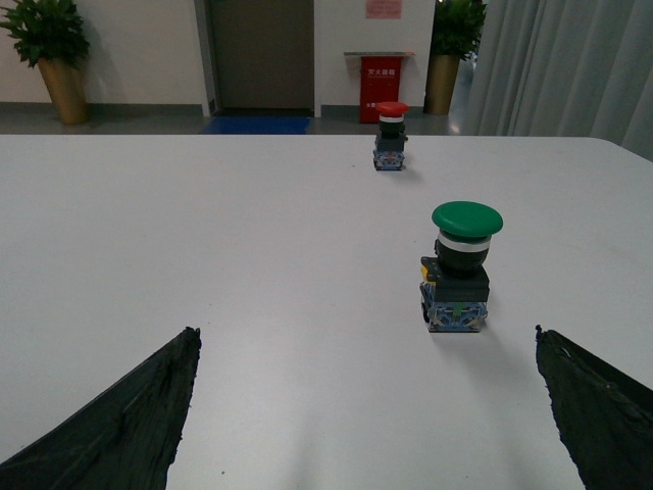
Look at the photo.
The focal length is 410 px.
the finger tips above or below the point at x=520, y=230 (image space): below
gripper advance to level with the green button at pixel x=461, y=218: 12 cm
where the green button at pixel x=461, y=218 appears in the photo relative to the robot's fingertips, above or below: above
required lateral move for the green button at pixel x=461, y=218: right
